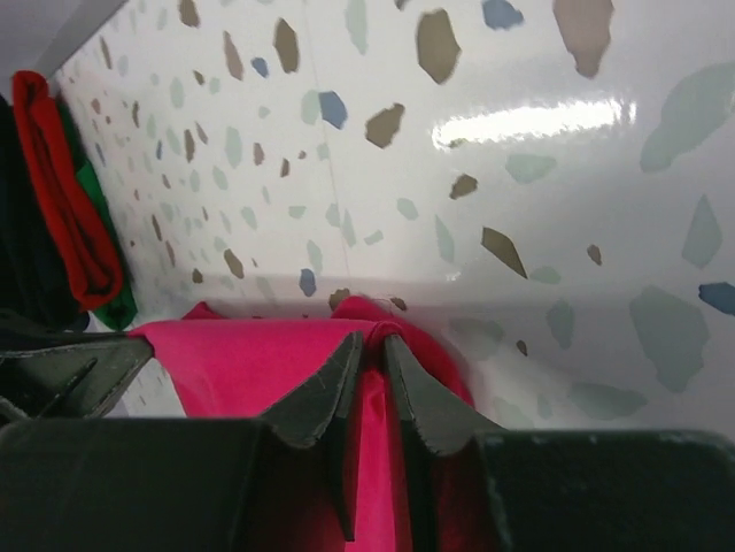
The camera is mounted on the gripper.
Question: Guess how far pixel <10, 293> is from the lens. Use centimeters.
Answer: 38.9 centimeters

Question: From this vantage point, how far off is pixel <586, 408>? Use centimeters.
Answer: 13.0 centimeters

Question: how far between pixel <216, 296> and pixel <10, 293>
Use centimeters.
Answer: 23.5 centimeters

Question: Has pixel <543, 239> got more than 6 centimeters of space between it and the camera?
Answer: yep

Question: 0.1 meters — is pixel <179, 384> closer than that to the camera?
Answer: nope

